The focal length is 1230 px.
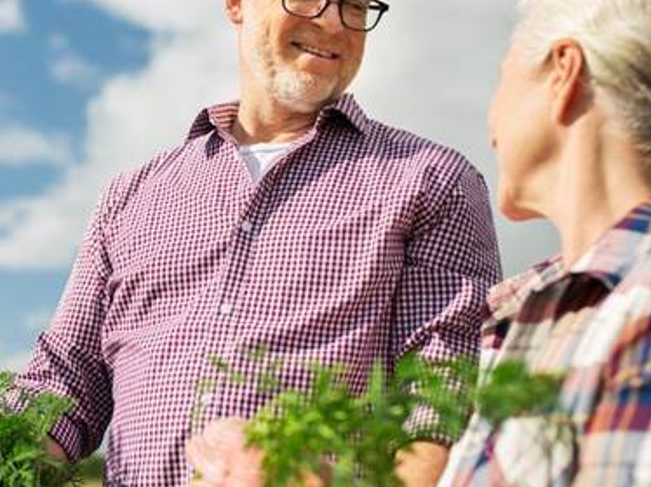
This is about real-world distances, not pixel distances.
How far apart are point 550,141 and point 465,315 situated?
2.74 feet

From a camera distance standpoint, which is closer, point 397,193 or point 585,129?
point 585,129

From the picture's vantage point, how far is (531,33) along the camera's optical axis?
195 cm

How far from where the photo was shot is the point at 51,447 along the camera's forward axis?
2.93 m

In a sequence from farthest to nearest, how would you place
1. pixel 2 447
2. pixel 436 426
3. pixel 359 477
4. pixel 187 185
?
pixel 187 185 → pixel 2 447 → pixel 436 426 → pixel 359 477

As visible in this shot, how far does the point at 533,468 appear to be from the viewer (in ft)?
5.43

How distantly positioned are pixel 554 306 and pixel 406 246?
0.98m

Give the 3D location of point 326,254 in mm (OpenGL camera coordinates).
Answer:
(2, -26, -2785)

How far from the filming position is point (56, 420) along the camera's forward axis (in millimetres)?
2962

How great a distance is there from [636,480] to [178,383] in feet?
4.76

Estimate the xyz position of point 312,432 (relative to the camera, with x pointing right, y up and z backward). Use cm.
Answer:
(-2, -26, -168)

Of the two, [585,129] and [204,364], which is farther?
[204,364]

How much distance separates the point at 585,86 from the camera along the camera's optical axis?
1.85 metres

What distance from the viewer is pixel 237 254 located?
2876mm

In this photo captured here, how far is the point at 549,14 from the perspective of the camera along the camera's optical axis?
1.93 metres

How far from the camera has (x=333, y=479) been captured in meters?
1.62

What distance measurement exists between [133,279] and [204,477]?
1283 millimetres

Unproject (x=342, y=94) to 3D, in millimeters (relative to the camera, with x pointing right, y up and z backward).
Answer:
(42, 382, -3165)

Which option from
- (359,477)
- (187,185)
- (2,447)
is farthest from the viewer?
(187,185)

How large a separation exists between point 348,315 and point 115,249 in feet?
2.59

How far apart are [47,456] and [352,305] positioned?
2.48ft

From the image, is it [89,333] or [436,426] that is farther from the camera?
[89,333]

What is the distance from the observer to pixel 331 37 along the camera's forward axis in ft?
10.2
